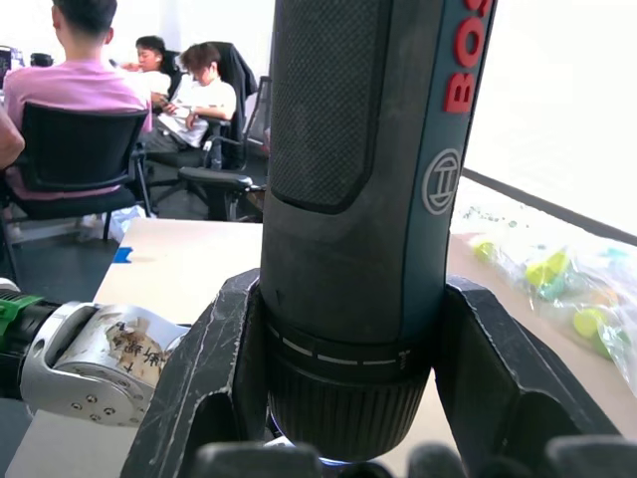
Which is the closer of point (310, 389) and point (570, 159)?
point (310, 389)

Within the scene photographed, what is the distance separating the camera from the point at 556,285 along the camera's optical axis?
1.667ft

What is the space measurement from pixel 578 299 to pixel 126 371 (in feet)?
1.714

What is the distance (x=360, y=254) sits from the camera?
0.063 metres

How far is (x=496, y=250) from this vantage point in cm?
59.7

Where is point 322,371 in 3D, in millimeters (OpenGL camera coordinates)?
(1, -25, -72)

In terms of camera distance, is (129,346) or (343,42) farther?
(129,346)

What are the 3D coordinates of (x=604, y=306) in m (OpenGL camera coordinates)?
(0.355, -0.086, -0.480)

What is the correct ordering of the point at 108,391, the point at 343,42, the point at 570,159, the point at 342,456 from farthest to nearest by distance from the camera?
the point at 570,159 → the point at 108,391 → the point at 342,456 → the point at 343,42

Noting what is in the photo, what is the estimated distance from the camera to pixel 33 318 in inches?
8.01

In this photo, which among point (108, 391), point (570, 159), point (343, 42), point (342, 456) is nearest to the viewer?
point (343, 42)

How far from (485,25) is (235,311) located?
63 millimetres

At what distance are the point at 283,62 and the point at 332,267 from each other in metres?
0.034

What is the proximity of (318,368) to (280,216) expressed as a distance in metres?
0.029

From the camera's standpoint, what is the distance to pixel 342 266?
6.5 cm

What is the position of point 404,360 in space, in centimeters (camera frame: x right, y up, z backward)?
(1.6, -2.3, -7.3)

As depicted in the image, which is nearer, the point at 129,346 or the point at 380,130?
the point at 380,130

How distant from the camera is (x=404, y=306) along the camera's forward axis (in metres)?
0.068

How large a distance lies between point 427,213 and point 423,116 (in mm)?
15

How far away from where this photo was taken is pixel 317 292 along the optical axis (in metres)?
0.067

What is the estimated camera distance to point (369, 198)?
2.39 inches

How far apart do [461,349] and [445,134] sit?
3.8cm

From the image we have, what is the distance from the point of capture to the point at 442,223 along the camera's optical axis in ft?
0.220
